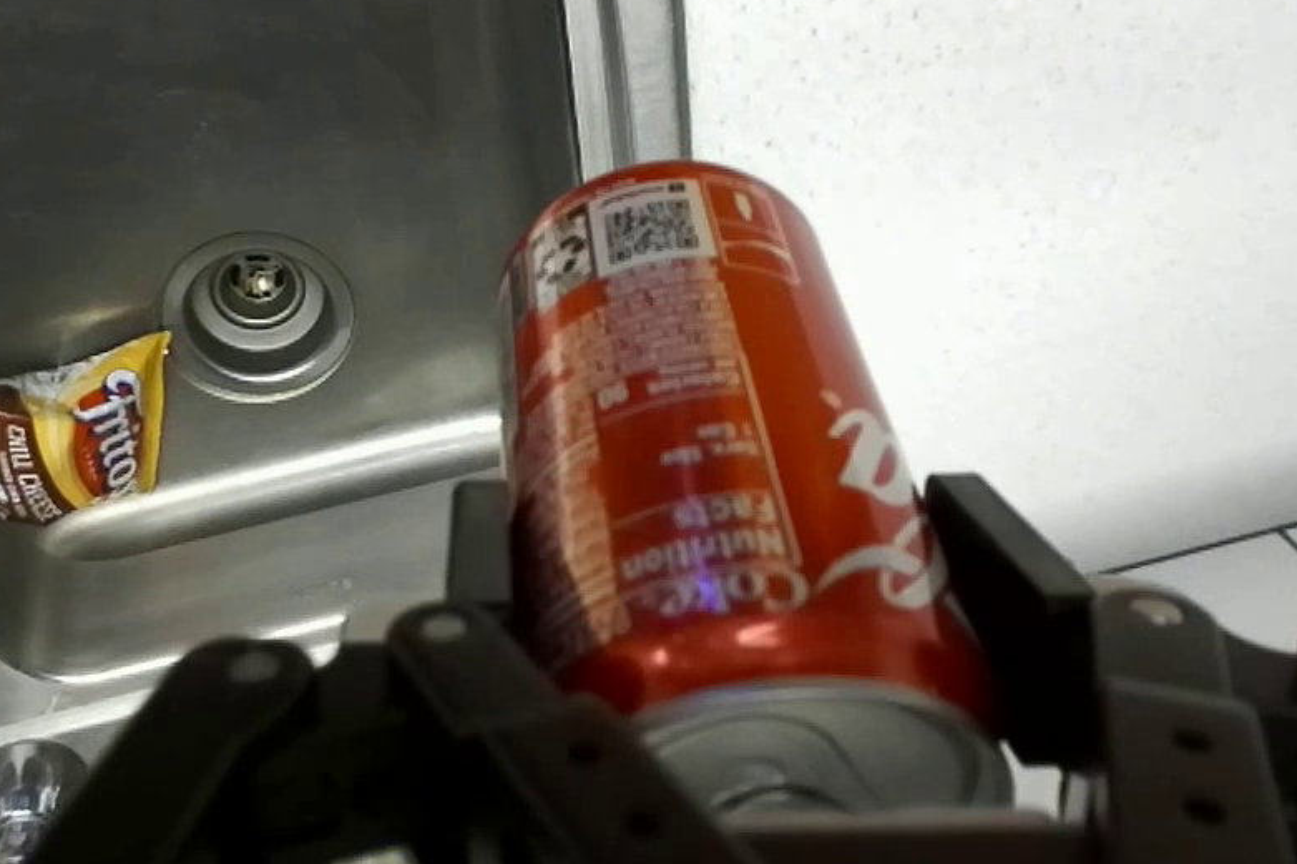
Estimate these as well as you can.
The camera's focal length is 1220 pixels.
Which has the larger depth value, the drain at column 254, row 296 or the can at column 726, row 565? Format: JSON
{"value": "drain"}

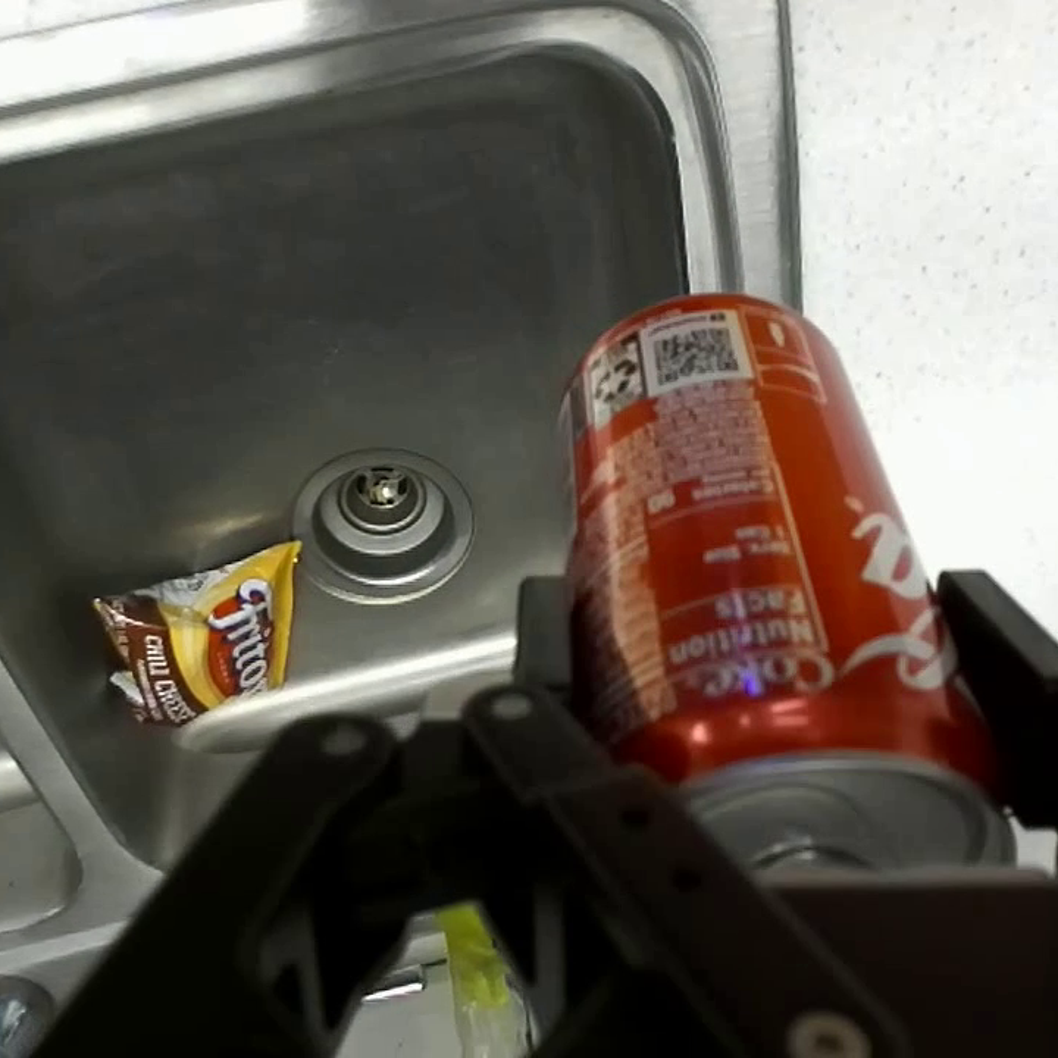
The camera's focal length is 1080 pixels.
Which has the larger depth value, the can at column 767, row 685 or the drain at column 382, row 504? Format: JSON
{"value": "drain"}

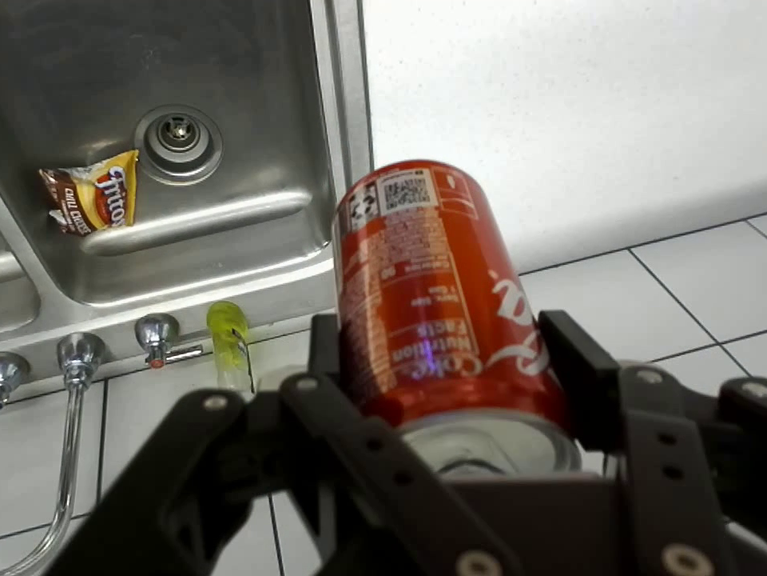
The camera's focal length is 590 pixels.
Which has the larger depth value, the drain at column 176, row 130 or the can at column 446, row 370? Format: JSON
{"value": "drain"}

